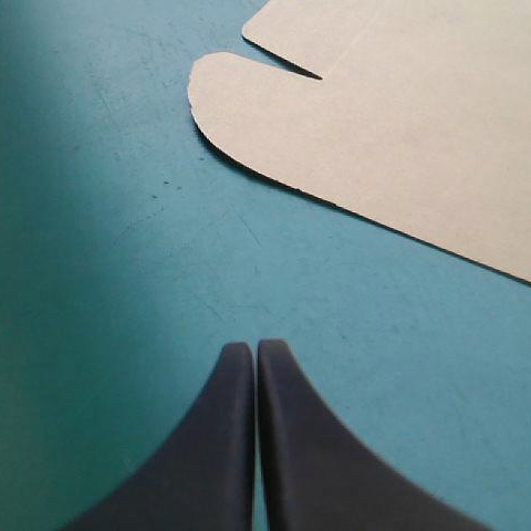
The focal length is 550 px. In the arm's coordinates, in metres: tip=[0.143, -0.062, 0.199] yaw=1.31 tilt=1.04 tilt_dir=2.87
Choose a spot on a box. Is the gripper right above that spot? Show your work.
Box: at (451, 134)
Where the gripper would land: (254, 520)
Error right in the picture ≈ 0.129 m
Error up in the picture ≈ 0.211 m
Picture right, in the arm's axes = (cos(yaw), sin(yaw)) = (cos(1.31), sin(1.31)) = (0.258, 0.966)
Picture up, in the arm's axes = (-sin(yaw), cos(yaw)) = (-0.966, 0.258)
Move = error right × picture right + error up × picture up = 0.129 × (0.258, 0.966) + 0.211 × (-0.966, 0.258) = (-0.171, 0.179) m
New position = tip + move = (0.143, -0.062) + (-0.171, 0.179) = (-0.028, 0.117) m
Length of the move = √((-0.171)² + 0.179²) = 0.248 m
Lined up (within 0.02 m)? 0.248 ≥ 0.02, so no
